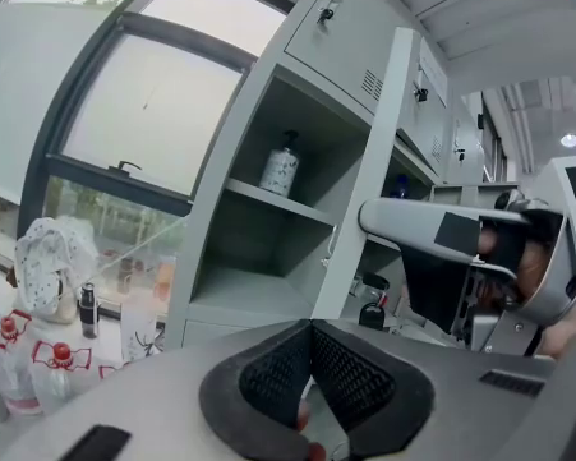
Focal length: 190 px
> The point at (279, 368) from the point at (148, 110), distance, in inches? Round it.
Roughly 45 in in a straight line.
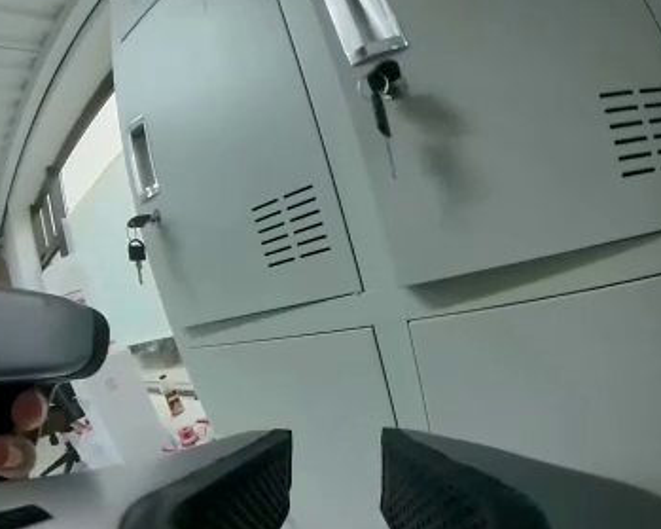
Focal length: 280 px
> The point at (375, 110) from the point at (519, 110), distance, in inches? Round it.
Roughly 4 in in a straight line.
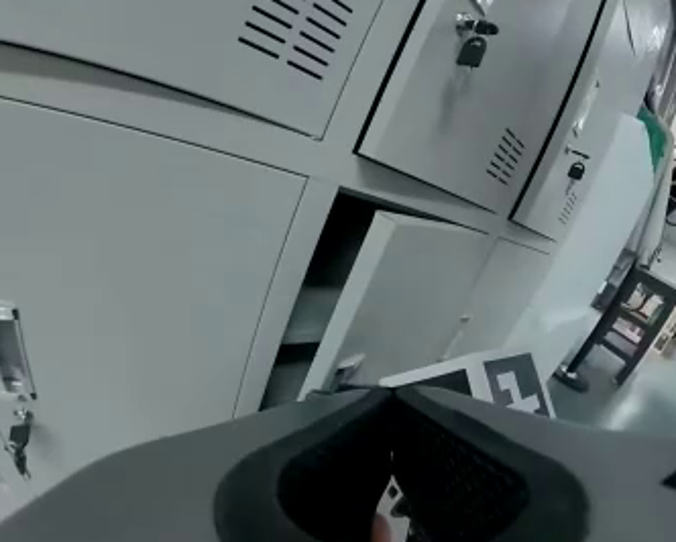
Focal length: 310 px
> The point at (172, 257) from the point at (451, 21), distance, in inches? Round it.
Roughly 11 in in a straight line.
